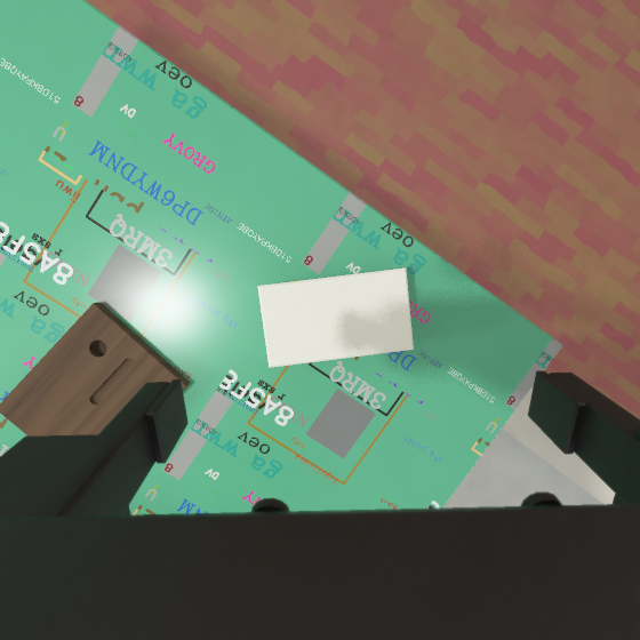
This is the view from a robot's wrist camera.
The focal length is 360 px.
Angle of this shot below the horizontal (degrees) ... 84°
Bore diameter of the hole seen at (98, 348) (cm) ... 1.3 cm
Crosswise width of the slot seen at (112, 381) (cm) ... 0.8 cm
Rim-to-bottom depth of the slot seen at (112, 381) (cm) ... 0.3 cm
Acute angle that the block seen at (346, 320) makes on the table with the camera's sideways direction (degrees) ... 7°
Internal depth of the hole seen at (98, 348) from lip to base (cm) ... 0.8 cm
